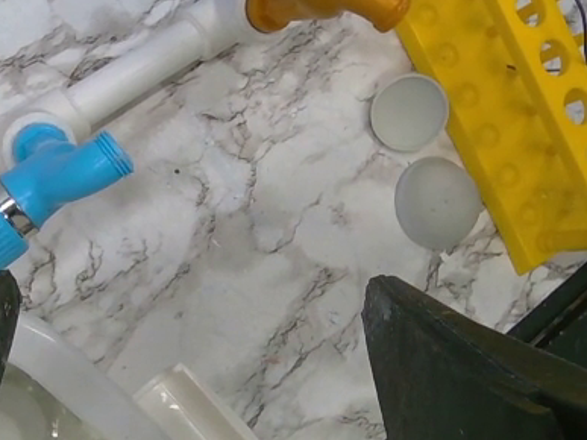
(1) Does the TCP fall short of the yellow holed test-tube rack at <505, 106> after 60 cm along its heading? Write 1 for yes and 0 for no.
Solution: 0
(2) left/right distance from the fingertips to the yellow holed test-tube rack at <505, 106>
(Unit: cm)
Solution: Right by 21.3 cm
